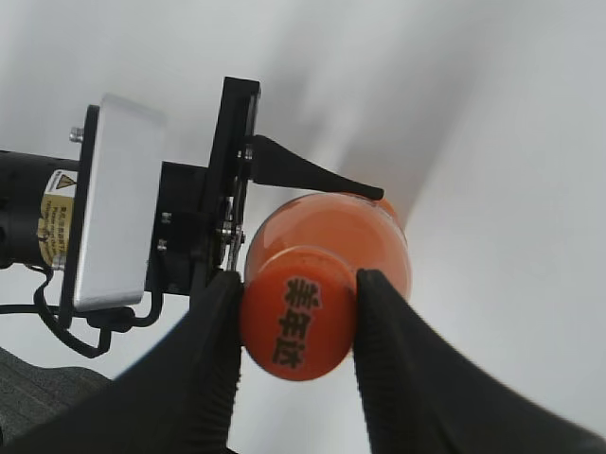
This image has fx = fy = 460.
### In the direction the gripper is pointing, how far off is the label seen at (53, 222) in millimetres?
96 mm

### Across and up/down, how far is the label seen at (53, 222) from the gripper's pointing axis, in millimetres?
Left 111 mm / down 21 mm

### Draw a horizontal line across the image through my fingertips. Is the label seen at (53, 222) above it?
Yes

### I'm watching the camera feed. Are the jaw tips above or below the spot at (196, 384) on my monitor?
Above

